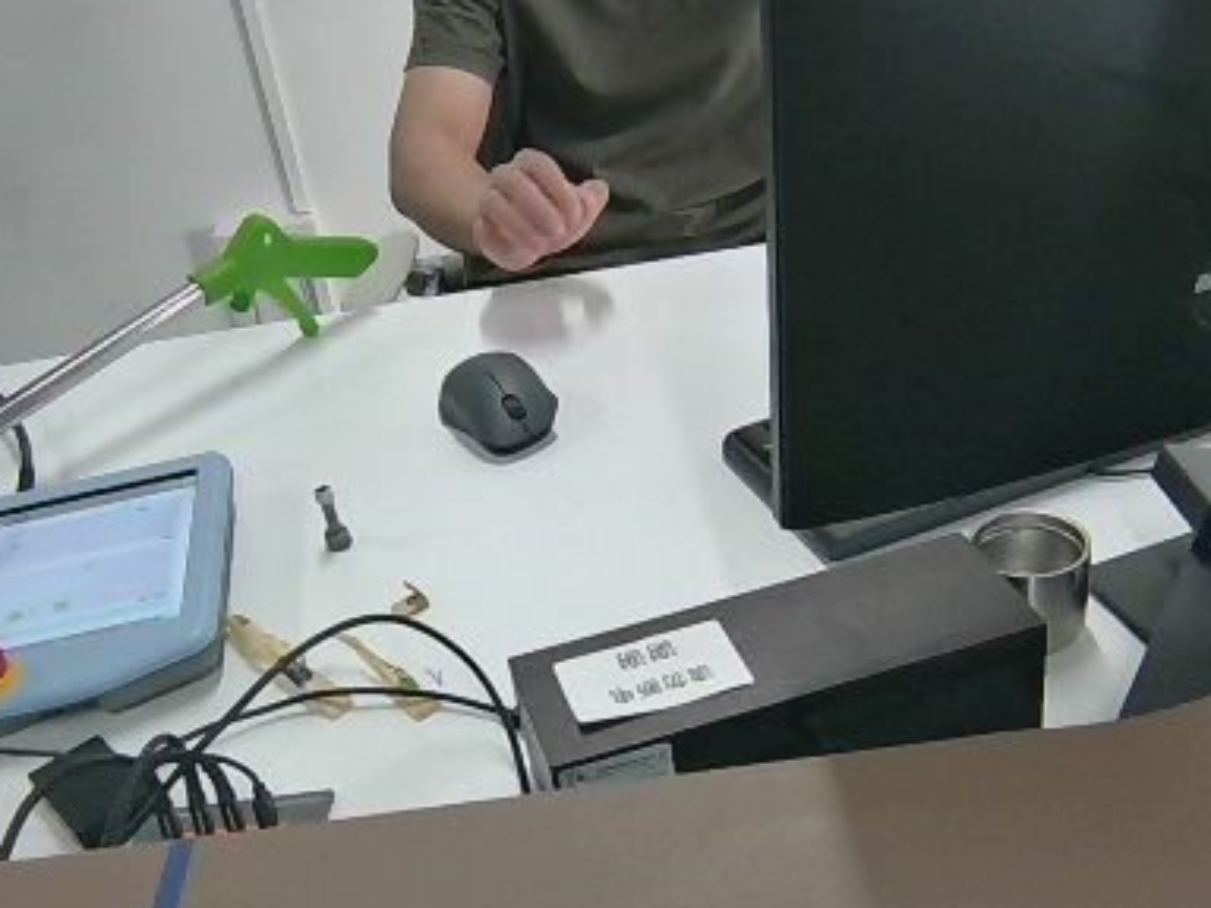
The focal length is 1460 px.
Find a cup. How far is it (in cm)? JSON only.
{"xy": [1035, 547], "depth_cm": 72.8}
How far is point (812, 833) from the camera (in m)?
0.512
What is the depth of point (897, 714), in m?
0.640
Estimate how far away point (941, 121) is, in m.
0.504
